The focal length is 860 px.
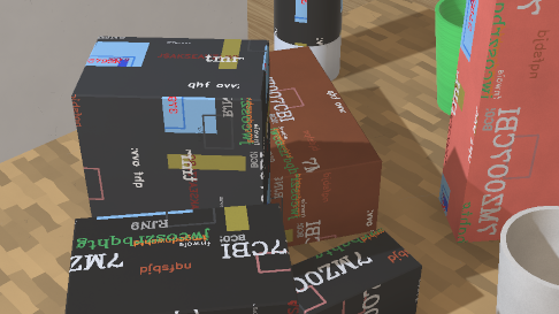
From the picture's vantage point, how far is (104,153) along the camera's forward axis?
44.9 centimetres

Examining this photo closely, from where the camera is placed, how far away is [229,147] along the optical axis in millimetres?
443

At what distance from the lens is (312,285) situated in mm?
499

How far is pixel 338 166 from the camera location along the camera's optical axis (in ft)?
1.853

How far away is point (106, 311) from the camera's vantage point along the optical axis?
32.7cm

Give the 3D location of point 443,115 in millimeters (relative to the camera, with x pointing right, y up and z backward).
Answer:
(138, 35, -727)

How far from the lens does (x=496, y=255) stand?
58.5cm

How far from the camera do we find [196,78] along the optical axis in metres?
0.441

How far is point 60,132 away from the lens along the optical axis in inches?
40.38

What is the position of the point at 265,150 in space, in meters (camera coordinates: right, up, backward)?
(-0.008, 0.004, -0.466)

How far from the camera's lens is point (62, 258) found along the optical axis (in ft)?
1.914
